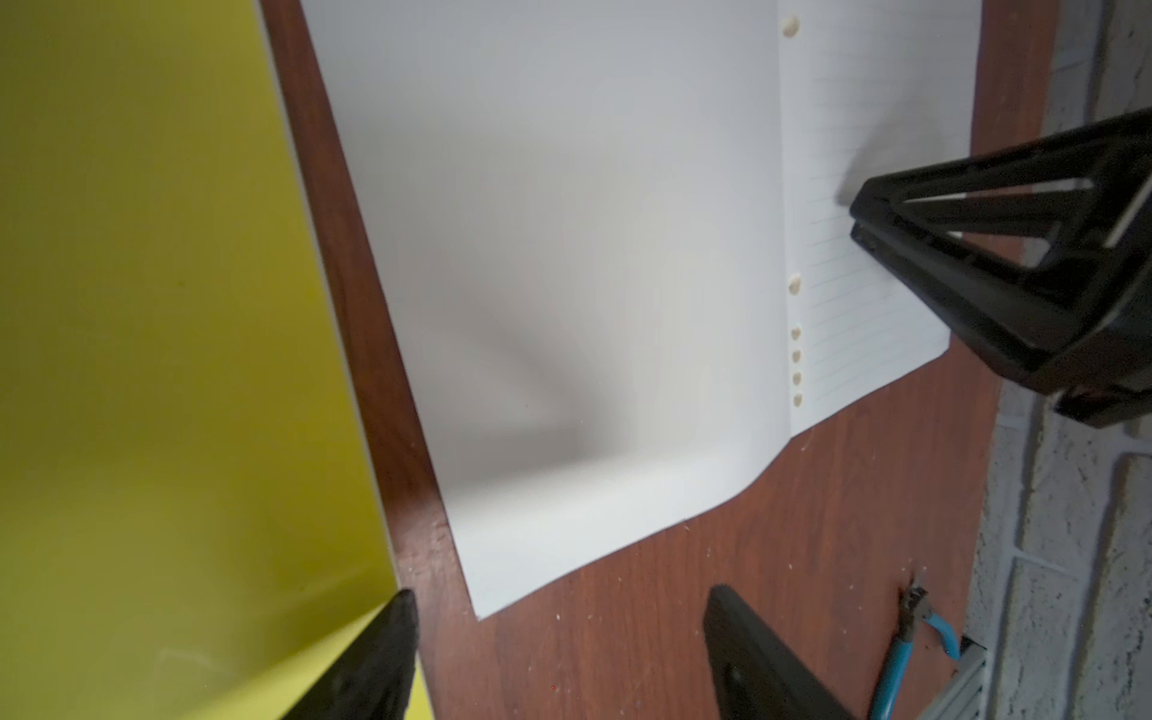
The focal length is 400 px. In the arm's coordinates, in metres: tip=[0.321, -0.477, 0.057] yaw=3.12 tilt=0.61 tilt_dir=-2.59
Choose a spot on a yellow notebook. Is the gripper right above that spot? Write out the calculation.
Yellow notebook: at (198, 573)
Where the gripper would land: (513, 524)
Offset right in the picture ≈ -0.073 m
Offset up in the picture ≈ 0.009 m (measured parallel to the ground, though from here the point appears below the landing spot)
Picture right, in the arm's axes = (cos(yaw), sin(yaw)) = (cos(3.12), sin(3.12)) = (-1.000, 0.022)
Picture up, in the arm's axes = (-sin(yaw), cos(yaw)) = (-0.022, -1.000)
Move = offset right · picture right + offset up · picture up = -0.073 · (-1.000, 0.022) + 0.009 · (-0.022, -1.000) = (0.073, -0.011) m
New position = tip + move = (0.321, -0.477) + (0.073, -0.011) = (0.394, -0.488) m
Distance to move = √(0.073² + (-0.011)²) = 0.074 m
Lined up (within 0.02 m)? 0.074 ≥ 0.02, so no
